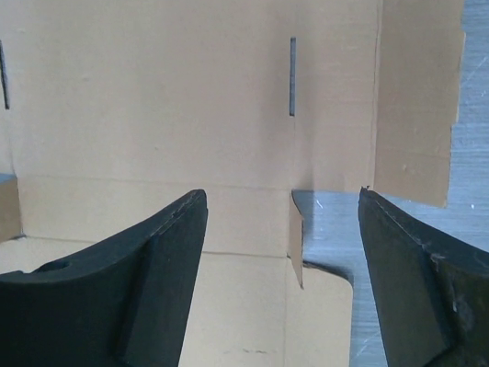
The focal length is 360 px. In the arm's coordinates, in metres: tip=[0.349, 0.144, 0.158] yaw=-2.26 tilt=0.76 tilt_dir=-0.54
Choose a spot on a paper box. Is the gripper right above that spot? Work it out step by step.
Paper box: pixel (177, 60)
Spot straight below the gripper: (306, 152)
Offset right in the image: about -0.104 m
Offset up in the image: about 0.073 m
Image right, in the arm's axes = (cos(yaw), sin(yaw)) = (cos(-2.26), sin(-2.26)) = (-0.636, -0.772)
Image up, in the arm's axes = (-sin(yaw), cos(yaw)) = (0.772, -0.636)
Move = offset right * image right + offset up * image up = -0.104 * (-0.636, -0.772) + 0.073 * (0.772, -0.636) = (0.122, 0.034) m
New position = tip + move = (0.349, 0.144) + (0.122, 0.034) = (0.471, 0.178) m
Length of the move = sqrt(0.122^2 + 0.034^2) = 0.127 m
Lined up (within 0.02 m)? 0.127 >= 0.02, so no
